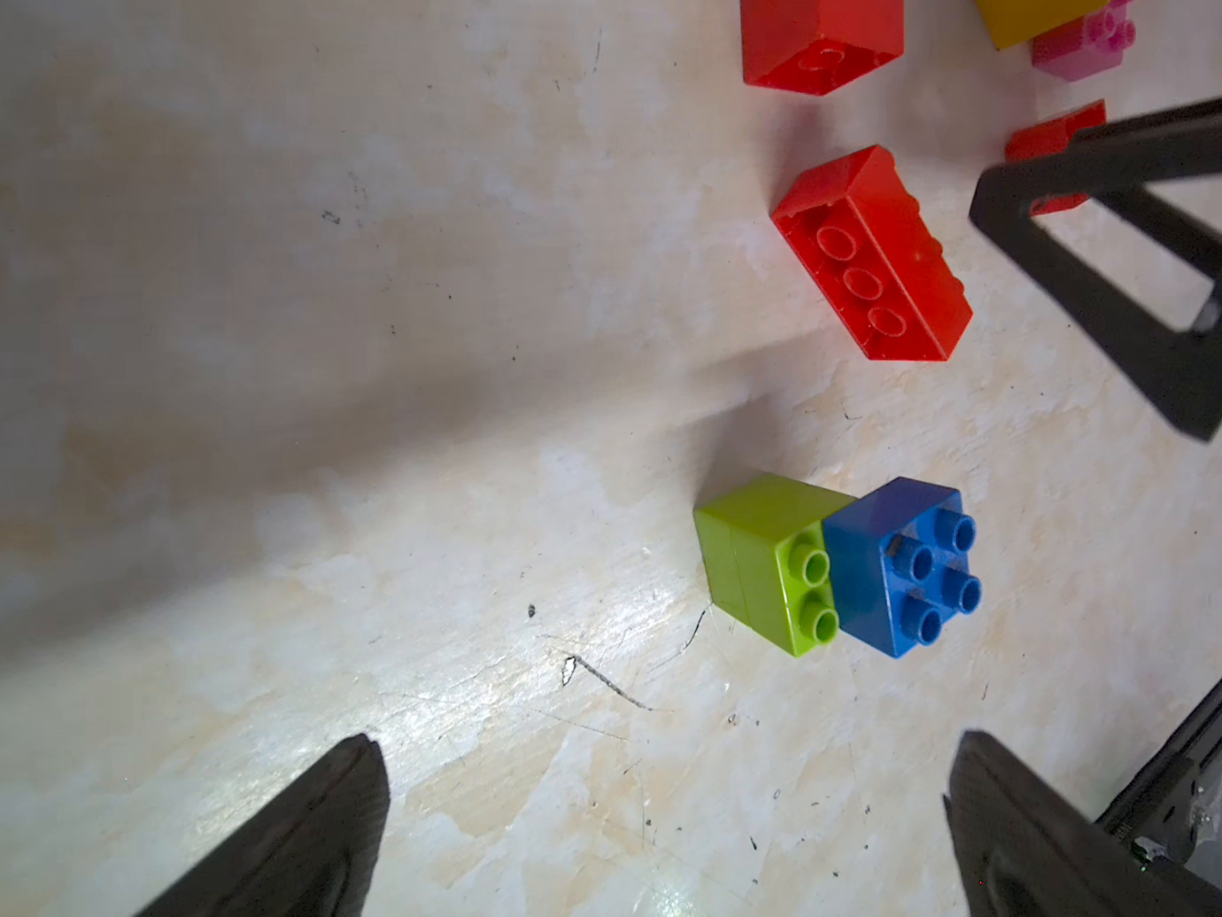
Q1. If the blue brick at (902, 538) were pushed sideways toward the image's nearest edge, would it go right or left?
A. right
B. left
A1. A. right

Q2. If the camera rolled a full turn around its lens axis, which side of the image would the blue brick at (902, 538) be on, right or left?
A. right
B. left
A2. A. right

